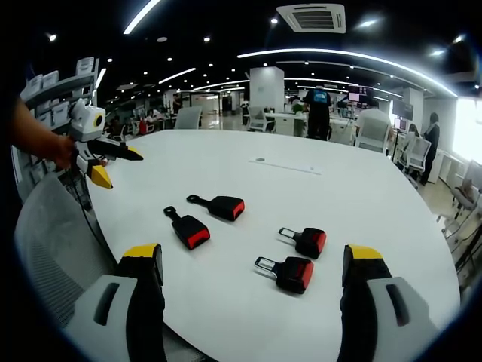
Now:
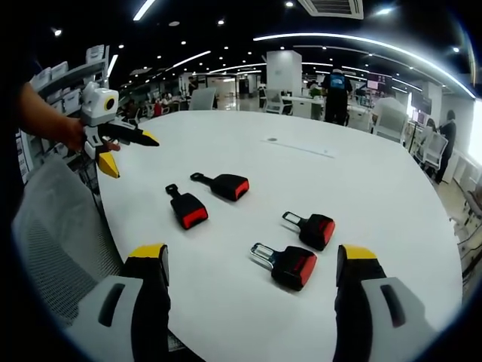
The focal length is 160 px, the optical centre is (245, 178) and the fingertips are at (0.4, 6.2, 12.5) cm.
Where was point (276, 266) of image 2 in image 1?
[279, 275]
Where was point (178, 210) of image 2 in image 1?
[181, 231]
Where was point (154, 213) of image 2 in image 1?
[154, 231]
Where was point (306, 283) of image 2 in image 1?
[307, 287]
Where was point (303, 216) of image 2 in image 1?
[297, 230]
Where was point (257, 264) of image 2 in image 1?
[261, 275]
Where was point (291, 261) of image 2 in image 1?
[292, 269]
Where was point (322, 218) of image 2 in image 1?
[314, 230]
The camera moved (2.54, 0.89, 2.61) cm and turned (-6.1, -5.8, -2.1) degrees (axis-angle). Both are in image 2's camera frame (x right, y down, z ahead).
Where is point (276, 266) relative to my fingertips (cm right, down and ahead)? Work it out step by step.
Same point in image 1: (279, 275)
Lens distortion: too large to triangulate
Estimated depth ≈ 17.4 cm
Right of the camera ≈ 3.8 cm
Down from the camera ≈ 11.0 cm
From the fingertips = (right, down, depth) - fingertips = (3.8, 11.0, 17.4) - (0.4, 6.2, 12.5) = (3.4, 4.8, 4.9) cm
Is that point where the fingertips would close? no
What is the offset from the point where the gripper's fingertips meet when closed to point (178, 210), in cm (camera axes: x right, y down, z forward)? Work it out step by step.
Same point in image 1: (181, 231)
Lens distortion: too large to triangulate
Estimated depth ≈ 26.1 cm
Right of the camera ≈ -11.8 cm
Down from the camera ≈ 5.6 cm
From the fingertips = (right, down, depth) - fingertips = (-11.8, 5.6, 26.1) - (0.4, 6.2, 12.5) = (-12.2, -0.6, 13.6) cm
Is that point where the fingertips would close? no
